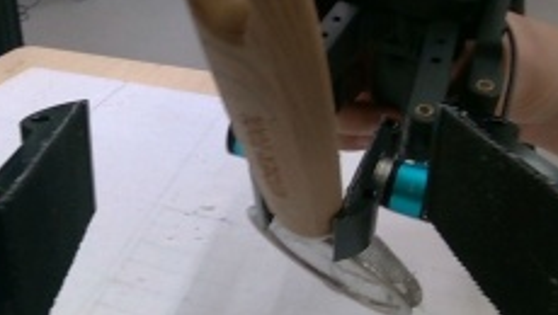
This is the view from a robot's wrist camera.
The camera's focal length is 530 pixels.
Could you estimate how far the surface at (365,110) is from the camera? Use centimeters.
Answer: 23.6 cm from the camera.
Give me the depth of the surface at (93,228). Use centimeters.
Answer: Looks like 36.7 cm.
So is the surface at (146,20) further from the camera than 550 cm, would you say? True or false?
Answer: False.
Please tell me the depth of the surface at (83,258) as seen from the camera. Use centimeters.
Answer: Roughly 34.2 cm.
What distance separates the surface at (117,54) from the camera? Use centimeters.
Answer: The surface at (117,54) sits about 234.5 cm away.
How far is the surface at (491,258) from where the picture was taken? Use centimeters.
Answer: 9.6 cm, roughly.
